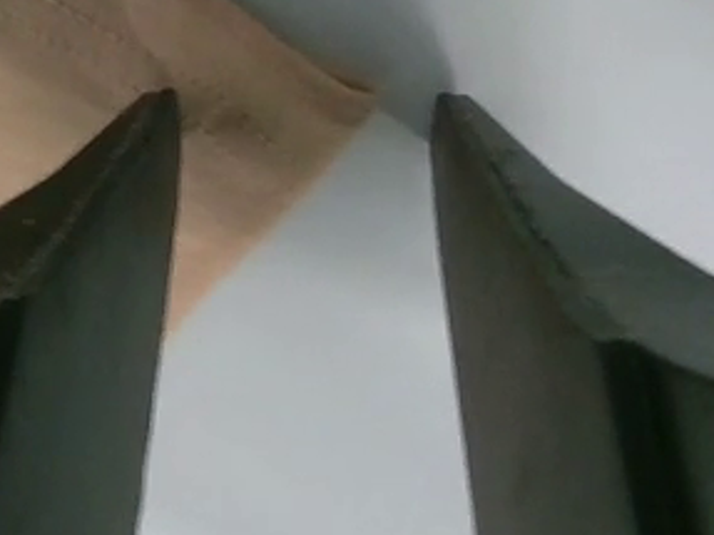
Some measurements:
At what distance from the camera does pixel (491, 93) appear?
14.0 cm
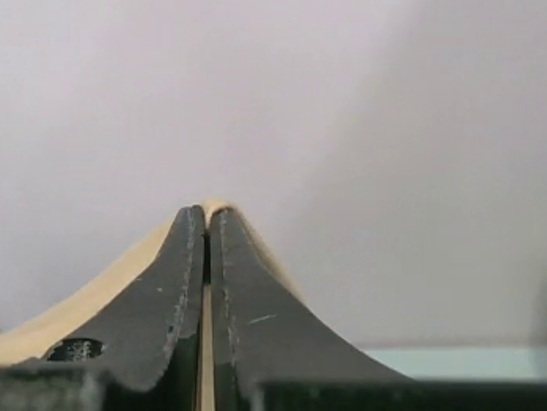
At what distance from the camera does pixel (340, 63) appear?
60.9 cm
